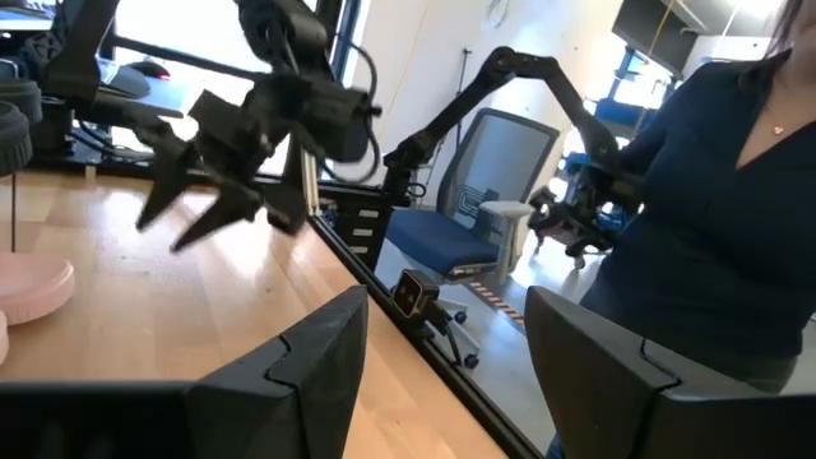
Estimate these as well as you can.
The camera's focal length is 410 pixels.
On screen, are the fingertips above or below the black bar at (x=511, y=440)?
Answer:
above
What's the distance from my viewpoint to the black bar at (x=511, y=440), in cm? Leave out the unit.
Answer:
34.2
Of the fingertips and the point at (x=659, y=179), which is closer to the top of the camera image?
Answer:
the point at (x=659, y=179)
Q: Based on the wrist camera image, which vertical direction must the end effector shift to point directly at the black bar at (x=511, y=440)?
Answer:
down
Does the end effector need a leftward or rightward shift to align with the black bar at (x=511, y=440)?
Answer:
right
